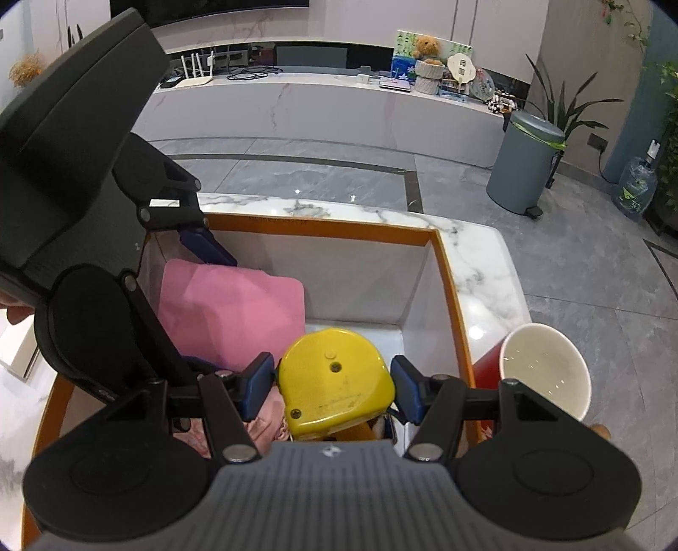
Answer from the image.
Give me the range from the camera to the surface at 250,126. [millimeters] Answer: It's roughly 1435 mm from the lens.
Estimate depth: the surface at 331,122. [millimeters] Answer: Depth: 1389 mm.
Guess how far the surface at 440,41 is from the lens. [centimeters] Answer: It's 116.7 cm away.
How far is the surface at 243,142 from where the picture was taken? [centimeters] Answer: I'd estimate 145.4 cm.
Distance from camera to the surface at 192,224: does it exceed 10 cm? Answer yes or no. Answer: yes
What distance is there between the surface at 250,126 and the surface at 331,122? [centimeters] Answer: Straight line: 41.7 cm.
